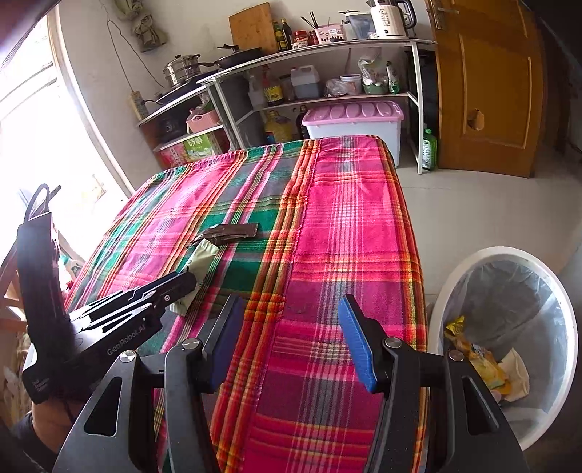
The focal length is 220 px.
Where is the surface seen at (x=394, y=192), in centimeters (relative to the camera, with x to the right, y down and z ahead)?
(12.1, -6.1, 23.4)

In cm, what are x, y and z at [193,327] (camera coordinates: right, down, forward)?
(-8.9, 7.6, 18.3)

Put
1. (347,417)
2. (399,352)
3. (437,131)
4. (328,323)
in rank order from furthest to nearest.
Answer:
1. (437,131)
2. (328,323)
3. (347,417)
4. (399,352)

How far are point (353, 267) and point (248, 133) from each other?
1414mm

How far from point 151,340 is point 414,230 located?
3.032 ft

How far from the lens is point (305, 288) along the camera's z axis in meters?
0.183

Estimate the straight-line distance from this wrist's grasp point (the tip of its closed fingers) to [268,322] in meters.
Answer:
0.051

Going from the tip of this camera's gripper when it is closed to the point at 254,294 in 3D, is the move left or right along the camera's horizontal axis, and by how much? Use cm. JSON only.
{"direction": "left", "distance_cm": 3.2}

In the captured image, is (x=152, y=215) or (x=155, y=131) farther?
(x=155, y=131)

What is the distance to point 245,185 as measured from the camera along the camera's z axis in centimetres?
32.8

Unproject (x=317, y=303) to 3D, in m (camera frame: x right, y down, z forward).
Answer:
(0.021, 0.046, 0.171)

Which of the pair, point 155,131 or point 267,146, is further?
point 155,131

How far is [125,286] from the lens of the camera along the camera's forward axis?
0.812 ft

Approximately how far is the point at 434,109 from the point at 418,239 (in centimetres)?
72.1

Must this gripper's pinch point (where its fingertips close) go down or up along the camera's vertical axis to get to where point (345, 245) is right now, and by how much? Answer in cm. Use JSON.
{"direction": "up", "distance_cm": 3.6}

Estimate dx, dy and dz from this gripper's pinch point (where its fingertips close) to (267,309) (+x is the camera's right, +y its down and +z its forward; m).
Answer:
(-0.019, 0.016, 0.049)

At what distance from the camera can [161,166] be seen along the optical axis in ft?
4.729

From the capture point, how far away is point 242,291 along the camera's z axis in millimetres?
198

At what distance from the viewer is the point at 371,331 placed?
0.276 ft

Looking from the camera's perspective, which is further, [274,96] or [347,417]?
[274,96]

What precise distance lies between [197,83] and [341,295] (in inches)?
50.62

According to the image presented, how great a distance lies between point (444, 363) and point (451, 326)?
264mm

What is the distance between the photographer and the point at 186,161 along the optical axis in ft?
4.692

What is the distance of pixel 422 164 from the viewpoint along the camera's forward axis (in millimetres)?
1005

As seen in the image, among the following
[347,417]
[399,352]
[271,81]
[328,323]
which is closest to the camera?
[399,352]

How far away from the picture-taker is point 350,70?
1037 mm

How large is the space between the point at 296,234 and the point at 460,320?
273 mm
